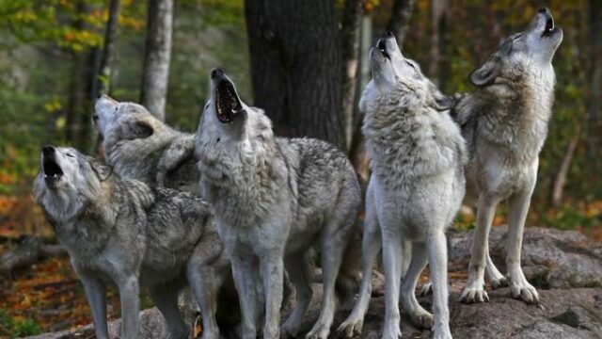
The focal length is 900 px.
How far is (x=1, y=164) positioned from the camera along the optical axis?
1764cm

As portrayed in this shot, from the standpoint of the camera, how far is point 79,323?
30.3 ft

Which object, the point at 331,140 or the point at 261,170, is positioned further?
the point at 331,140

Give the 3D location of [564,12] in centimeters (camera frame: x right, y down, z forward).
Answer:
(622, -369, 2119)

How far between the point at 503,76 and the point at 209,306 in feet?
9.39

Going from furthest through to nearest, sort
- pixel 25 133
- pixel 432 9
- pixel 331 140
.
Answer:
pixel 432 9 → pixel 25 133 → pixel 331 140

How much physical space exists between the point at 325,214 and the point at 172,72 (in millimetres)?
13076

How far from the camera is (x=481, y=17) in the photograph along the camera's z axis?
67.9 feet

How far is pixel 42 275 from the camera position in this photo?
1123 cm

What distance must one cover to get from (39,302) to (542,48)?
20.8ft

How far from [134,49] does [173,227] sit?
13.9 metres

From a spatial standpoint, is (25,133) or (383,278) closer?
(383,278)

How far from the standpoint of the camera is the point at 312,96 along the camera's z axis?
384 inches

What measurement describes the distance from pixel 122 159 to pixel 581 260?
451 cm

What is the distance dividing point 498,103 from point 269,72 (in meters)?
3.58

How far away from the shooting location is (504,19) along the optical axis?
2067 centimetres

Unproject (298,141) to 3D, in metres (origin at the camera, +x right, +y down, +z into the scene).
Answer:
(-0.02, -0.22, 7.26)

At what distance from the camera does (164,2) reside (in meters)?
11.0

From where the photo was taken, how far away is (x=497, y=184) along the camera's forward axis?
678 centimetres

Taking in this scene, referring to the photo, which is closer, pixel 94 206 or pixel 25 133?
pixel 94 206

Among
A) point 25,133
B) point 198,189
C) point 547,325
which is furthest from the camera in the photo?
point 25,133

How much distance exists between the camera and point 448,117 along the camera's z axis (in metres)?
6.43

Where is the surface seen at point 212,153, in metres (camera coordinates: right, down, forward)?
(-0.64, -0.12, 6.42)
